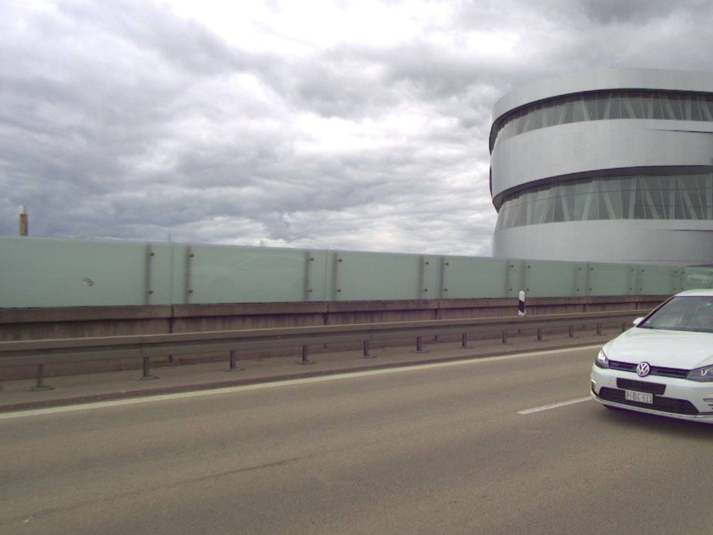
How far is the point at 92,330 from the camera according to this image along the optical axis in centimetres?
959

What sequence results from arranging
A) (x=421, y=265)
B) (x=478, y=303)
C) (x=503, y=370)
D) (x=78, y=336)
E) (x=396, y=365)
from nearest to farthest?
(x=78, y=336), (x=503, y=370), (x=396, y=365), (x=421, y=265), (x=478, y=303)

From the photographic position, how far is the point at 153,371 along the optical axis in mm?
9397

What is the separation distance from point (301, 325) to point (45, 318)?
12.3 ft

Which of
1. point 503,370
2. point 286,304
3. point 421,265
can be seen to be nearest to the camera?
point 503,370

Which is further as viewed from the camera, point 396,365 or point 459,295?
point 459,295

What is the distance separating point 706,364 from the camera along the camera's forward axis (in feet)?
18.0

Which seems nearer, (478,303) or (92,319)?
(92,319)

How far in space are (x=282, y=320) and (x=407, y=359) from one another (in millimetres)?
2517

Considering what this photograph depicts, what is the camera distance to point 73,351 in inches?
323

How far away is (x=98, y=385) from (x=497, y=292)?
974 cm

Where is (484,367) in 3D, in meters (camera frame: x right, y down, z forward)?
(2.19, 1.64, 9.83)

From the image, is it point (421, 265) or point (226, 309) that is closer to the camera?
point (226, 309)

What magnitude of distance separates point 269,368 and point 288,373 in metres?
0.32

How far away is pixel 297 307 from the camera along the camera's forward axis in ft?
37.5

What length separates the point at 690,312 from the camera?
7.73 metres

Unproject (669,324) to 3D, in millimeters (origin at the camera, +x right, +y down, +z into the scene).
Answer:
(3726, 654, 6612)

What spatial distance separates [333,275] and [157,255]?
342 centimetres

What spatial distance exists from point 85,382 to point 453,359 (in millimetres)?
5988

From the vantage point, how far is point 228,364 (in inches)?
387

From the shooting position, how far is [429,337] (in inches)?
529

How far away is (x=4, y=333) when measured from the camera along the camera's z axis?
8.96m

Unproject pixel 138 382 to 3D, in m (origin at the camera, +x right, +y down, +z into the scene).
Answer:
(-2.97, 1.52, 8.41)
